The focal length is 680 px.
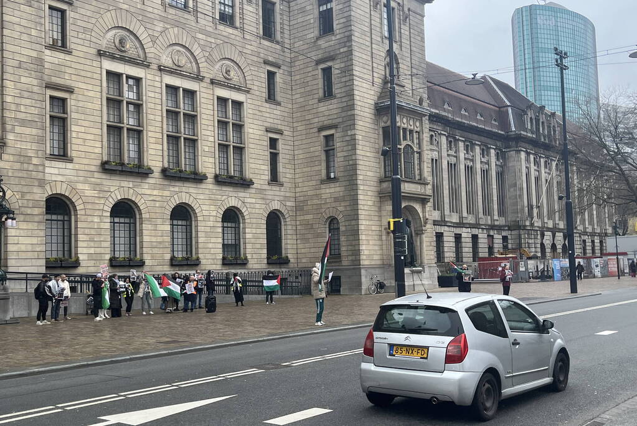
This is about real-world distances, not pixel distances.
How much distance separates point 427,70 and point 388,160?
81.5 feet

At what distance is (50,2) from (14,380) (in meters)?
23.2

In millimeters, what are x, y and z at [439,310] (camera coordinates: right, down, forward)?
(1492, 1194, 8391)

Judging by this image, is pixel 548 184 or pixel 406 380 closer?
pixel 406 380

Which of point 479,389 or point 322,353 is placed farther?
point 322,353

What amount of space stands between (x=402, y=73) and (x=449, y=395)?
128 feet

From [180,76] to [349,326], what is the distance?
68.7 feet

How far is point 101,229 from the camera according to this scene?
3219 cm

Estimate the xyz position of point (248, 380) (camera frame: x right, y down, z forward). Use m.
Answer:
(-1.14, 2.73, 11.11)

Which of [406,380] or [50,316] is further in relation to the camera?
[50,316]

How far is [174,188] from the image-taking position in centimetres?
3572

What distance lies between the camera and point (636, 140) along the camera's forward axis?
1939 inches

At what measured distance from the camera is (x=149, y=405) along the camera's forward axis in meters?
9.16

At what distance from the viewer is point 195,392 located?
1012cm

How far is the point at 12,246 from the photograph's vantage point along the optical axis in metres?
27.5

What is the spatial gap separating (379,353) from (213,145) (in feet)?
102

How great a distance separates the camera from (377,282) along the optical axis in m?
40.3

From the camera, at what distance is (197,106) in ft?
123

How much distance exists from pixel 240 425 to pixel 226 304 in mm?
25747

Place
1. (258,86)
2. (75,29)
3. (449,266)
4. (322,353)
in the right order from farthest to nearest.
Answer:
(449,266) > (258,86) > (75,29) > (322,353)

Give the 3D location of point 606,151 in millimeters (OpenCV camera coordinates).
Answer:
(22438, -4808, 53250)

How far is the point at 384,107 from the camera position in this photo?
4197 cm

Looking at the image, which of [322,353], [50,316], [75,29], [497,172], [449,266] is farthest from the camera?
[497,172]
